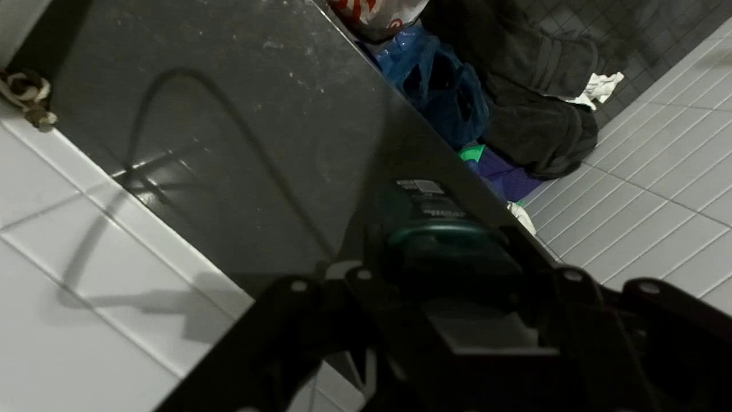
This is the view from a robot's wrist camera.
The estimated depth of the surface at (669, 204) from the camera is 838mm.
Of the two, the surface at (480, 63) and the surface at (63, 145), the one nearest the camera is the surface at (63, 145).
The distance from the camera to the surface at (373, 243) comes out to 149mm.
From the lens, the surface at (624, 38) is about 1186mm away.
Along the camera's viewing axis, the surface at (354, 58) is 306mm out.
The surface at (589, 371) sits 79mm from the camera.
